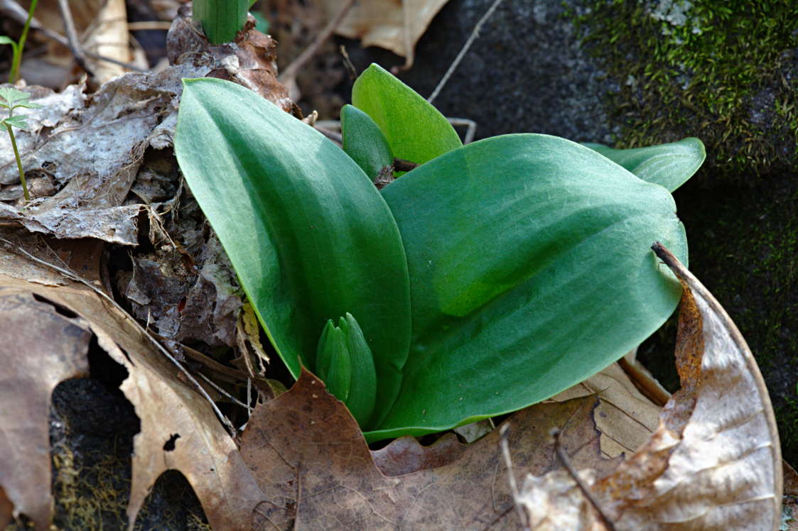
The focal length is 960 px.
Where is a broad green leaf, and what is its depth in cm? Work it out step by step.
Location: (297, 225)
Edges: (194, 81), (400, 380)
Span in pixels = sqrt((400 - 194)^2 + (380 - 81)^2) = 363 px
Physical span: about 9.7 cm
Distance = focal length * physical span / span in pixels = 960 * 9.7 / 363 = 25.7 cm
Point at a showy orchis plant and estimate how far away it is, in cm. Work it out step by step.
Location: (434, 248)
Edges: (187, 181), (677, 300)
Span in pixels = sqrt((677 - 187)^2 + (300 - 181)^2) = 504 px
Physical span: about 13.5 cm
Distance = focal length * physical span / span in pixels = 960 * 13.5 / 504 = 25.7 cm
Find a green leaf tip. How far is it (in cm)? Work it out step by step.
Location: (659, 160)
Edges: (583, 144), (703, 162)
Span in pixels = sqrt((703 - 583)^2 + (162 - 144)^2) = 121 px
Physical span: about 3.7 cm
Distance = focal length * physical span / span in pixels = 960 * 3.7 / 121 = 29.4 cm
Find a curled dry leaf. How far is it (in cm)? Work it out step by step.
Location: (365, 496)
Edges: (251, 467), (615, 461)
Span in pixels = sqrt((615 - 251)^2 + (467 - 461)^2) = 364 px
Physical span: about 9.2 cm
Distance = focal length * physical span / span in pixels = 960 * 9.2 / 364 = 24.3 cm
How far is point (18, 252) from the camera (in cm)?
26.5
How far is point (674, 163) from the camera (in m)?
0.292
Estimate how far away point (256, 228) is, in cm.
25.0
